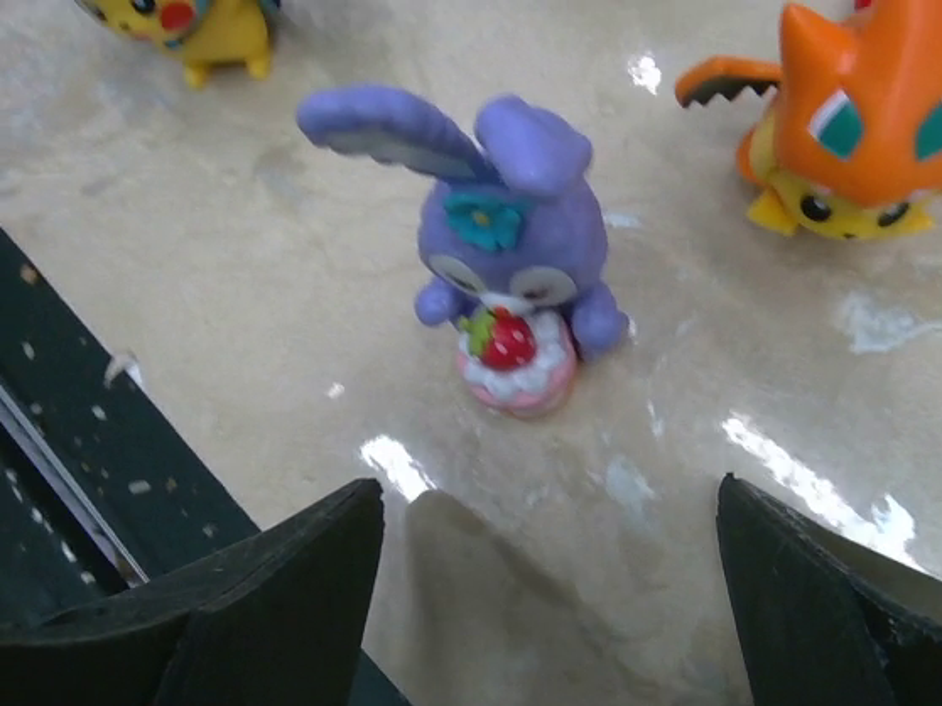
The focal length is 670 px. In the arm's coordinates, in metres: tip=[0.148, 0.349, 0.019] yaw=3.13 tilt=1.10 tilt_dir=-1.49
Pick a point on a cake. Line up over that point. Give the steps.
Cake: pixel (520, 382)
Where the gripper would land: (555, 499)
Error right in the picture ≈ -0.003 m
Error up in the picture ≈ 0.024 m
Picture right, in the arm's axes = (cos(yaw), sin(yaw)) = (cos(3.13), sin(3.13)) = (-1.000, 0.012)
Picture up, in the arm's axes = (-sin(yaw), cos(yaw)) = (-0.012, -1.000)
Move = error right * picture right + error up * picture up = -0.003 * (-1.000, 0.012) + 0.024 * (-0.012, -1.000) = (0.003, -0.024) m
Target = tip + move = (0.148, 0.349) + (0.003, -0.024) = (0.151, 0.325) m
Length of the move = sqrt(0.003^2 + (-0.024)^2) = 0.024 m
Already lined up (within 0.02 m)? 0.024 >= 0.02, so no
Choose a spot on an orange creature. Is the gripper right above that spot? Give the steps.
Orange creature: pixel (878, 127)
Where the gripper would land: (555, 499)
Error right in the picture ≈ 0.062 m
Error up in the picture ≈ 0.054 m
Picture right, in the arm's axes = (cos(yaw), sin(yaw)) = (cos(3.13), sin(3.13)) = (-1.000, 0.012)
Picture up, in the arm's axes = (-sin(yaw), cos(yaw)) = (-0.012, -1.000)
Move = error right * picture right + error up * picture up = 0.062 * (-1.000, 0.012) + 0.054 * (-0.012, -1.000) = (-0.063, -0.053) m
Target = tip + move = (0.148, 0.349) + (-0.063, -0.053) = (0.085, 0.296) m
Length of the move = sqrt((-0.063)^2 + (-0.053)^2) = 0.082 m
Lined up (within 0.02 m)? 0.082 >= 0.02, so no
